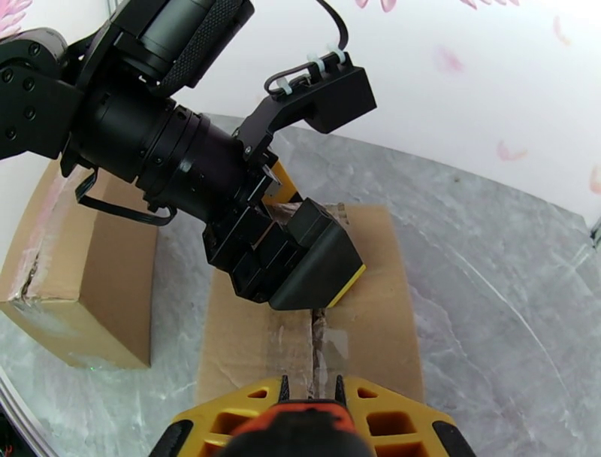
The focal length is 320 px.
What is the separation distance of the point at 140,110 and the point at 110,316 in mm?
198

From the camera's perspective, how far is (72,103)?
0.099 metres

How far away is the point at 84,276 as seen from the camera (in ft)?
0.662

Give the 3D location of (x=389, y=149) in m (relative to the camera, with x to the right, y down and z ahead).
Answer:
(0.153, -0.154, 0.584)

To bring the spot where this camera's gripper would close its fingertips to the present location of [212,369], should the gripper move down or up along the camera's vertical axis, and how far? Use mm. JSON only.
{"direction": "down", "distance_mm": 31}

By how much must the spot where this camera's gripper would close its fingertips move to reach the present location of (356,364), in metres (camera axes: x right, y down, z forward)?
(0.024, 0.027, 0.077)

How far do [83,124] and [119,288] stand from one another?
20.3cm

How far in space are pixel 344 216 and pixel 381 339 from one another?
0.321 feet

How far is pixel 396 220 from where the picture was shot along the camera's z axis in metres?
0.462

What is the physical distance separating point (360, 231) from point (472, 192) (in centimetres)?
38.9

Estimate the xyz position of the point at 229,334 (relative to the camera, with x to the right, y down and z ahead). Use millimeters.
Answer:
(-48, 62, 177)

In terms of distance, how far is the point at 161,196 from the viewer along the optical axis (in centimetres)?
16.3

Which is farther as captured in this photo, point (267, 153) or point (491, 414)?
point (491, 414)

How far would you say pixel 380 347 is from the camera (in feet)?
0.566

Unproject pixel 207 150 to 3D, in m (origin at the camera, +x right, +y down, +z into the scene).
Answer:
(-0.055, -0.043, 0.161)

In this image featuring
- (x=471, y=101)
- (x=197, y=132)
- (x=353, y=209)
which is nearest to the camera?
(x=197, y=132)

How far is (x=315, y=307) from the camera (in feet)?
0.596

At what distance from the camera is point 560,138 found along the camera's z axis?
0.414m

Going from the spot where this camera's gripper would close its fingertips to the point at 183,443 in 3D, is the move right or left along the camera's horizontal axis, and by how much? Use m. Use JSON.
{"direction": "left", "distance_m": 0.029}

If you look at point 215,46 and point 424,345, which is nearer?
point 215,46

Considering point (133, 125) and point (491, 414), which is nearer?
point (133, 125)

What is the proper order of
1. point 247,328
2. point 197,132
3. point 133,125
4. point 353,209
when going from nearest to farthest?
point 133,125
point 197,132
point 247,328
point 353,209

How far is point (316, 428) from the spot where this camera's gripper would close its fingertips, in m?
0.030

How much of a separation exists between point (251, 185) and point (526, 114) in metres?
0.512

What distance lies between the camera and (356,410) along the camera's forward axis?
0.222ft

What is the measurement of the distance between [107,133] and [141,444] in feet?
1.037

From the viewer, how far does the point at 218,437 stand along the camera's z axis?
0.180 ft
